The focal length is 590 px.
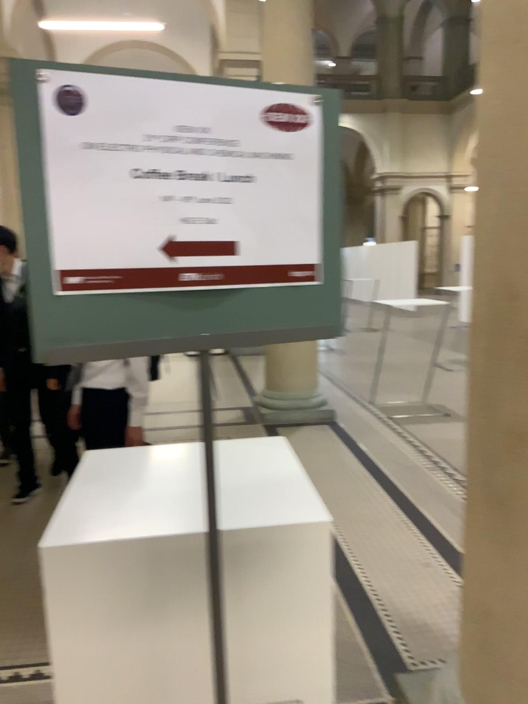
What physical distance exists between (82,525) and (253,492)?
0.39 metres

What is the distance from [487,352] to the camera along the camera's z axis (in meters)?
1.47

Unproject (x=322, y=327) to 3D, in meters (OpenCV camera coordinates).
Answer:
(0.10, -0.03, 0.97)

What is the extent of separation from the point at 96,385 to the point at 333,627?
1.89m

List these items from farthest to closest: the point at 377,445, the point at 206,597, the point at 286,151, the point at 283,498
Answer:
the point at 377,445
the point at 283,498
the point at 206,597
the point at 286,151

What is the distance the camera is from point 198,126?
0.86 m

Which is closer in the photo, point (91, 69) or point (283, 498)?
point (91, 69)

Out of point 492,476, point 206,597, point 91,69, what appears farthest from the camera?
point 492,476

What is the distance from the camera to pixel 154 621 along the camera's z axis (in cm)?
122

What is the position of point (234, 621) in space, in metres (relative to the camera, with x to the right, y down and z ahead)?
(-0.06, 0.59, 1.26)

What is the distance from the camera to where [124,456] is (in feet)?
5.47

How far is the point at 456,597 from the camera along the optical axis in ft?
8.34

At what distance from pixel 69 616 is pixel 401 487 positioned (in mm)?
3056

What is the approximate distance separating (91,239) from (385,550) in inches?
107

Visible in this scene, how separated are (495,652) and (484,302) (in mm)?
921

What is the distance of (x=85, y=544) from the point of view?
3.89 feet

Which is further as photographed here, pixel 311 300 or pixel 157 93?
pixel 311 300

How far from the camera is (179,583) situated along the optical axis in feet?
3.99

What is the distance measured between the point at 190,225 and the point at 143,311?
0.48ft

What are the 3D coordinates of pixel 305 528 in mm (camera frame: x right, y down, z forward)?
(88, 383, 1232)

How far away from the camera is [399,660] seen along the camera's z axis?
2207 mm

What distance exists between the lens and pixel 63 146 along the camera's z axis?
2.63 ft

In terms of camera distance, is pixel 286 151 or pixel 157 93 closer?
pixel 157 93
